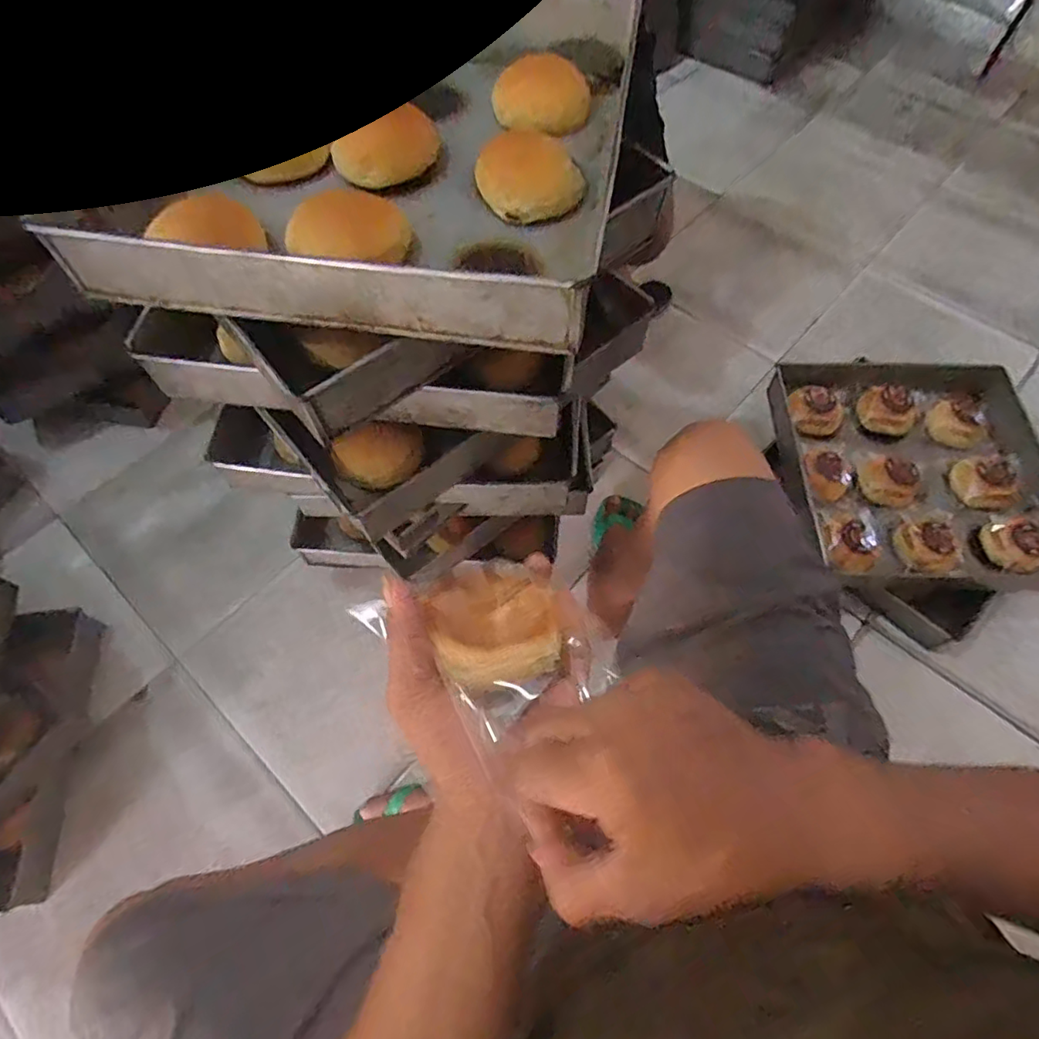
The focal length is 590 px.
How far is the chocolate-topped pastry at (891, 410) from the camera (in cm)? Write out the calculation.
Endpoints: (855, 412), (919, 412)
Physical span ≈ 11.3 cm
Span in the image = 919 − 855 = 64 px
Distance from the camera = focal length × physical span / span in the image = 590 × 11.3 / 64 = 104.2 cm
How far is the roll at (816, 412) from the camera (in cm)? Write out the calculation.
Endpoints: (787, 412), (845, 412)
Physical span ≈ 10.1 cm
Span in the image = 845 − 787 = 58 px
Distance from the camera = focal length × physical span / span in the image = 590 × 10.1 / 58 = 102.7 cm
